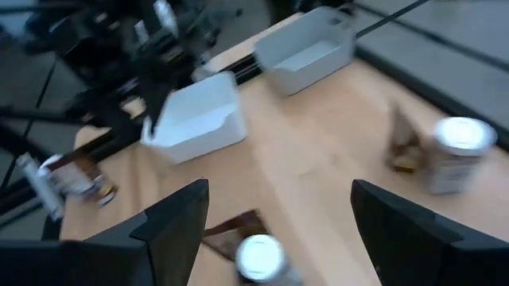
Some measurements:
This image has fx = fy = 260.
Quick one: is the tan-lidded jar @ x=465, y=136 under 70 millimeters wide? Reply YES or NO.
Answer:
YES
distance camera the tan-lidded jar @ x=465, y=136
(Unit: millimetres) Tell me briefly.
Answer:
Close to 268 millimeters.
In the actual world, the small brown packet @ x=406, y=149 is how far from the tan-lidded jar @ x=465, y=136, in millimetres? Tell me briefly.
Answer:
approx 81 millimeters
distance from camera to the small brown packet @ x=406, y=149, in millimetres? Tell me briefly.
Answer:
That's 346 millimeters.
